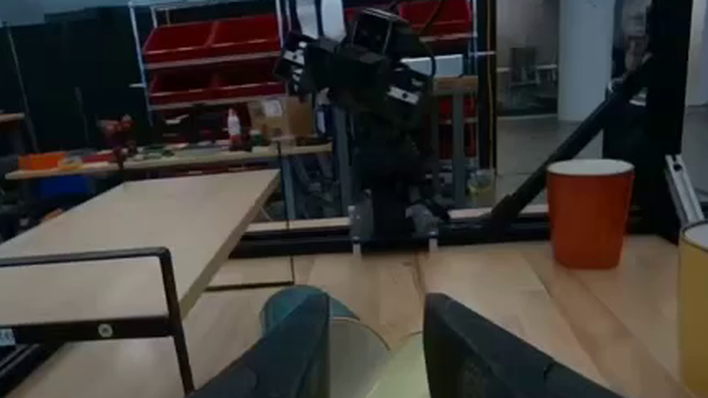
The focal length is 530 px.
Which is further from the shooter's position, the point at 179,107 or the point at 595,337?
the point at 179,107

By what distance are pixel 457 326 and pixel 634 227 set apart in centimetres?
76.6

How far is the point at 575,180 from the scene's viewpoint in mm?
610

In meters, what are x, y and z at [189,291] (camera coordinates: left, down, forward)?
(0.091, 0.052, 0.291)

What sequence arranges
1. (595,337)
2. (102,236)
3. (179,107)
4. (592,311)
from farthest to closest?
(179,107) → (592,311) → (595,337) → (102,236)

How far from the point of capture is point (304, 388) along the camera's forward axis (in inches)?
2.65

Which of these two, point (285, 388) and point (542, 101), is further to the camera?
point (542, 101)

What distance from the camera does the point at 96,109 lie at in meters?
4.447

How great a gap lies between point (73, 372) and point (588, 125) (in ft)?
2.204

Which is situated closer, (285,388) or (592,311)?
(285,388)

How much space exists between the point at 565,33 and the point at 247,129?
273.8 centimetres

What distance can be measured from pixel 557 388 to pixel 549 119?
4854mm

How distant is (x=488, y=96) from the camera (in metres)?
3.804

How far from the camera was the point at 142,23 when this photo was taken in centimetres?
449.8

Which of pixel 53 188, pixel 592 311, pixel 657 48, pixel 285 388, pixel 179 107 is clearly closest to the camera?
pixel 285 388

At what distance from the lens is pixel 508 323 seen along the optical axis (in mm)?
524

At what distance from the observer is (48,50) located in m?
4.366

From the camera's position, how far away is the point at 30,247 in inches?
15.68

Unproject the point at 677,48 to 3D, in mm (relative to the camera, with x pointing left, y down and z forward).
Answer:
(-402, -186, 680)

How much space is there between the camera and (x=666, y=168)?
71.5 centimetres

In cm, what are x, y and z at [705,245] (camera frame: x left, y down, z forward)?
(-24.2, 3.3, 37.0)

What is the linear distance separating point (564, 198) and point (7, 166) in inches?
144.20

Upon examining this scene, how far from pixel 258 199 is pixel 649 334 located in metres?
0.378
